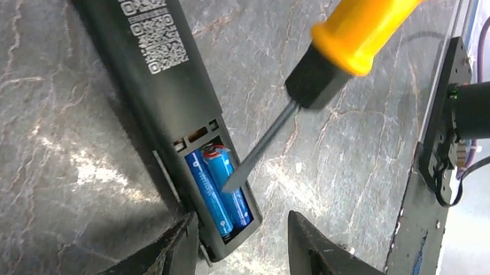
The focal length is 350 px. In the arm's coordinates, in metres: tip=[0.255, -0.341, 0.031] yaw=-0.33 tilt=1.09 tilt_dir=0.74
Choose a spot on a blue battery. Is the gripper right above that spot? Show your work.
Blue battery: pixel (210, 194)
Where the gripper would land: (224, 219)
Error right in the image: about -0.008 m
Error up in the image: about 0.011 m
Image right, in the arm's axes = (cos(yaw), sin(yaw)) = (cos(-0.33), sin(-0.33)) = (0.946, -0.324)
Image up, in the arm's axes = (-sin(yaw), cos(yaw)) = (0.324, 0.946)
Move = error right * image right + error up * image up = -0.008 * (0.946, -0.324) + 0.011 * (0.324, 0.946) = (-0.004, 0.013) m
Target = tip + move = (0.255, -0.341) + (-0.004, 0.013) = (0.251, -0.328) m
Distance to move = sqrt((-0.004)^2 + 0.013^2) = 0.014 m
Lined up (within 0.02 m)? 0.014 < 0.02, so yes
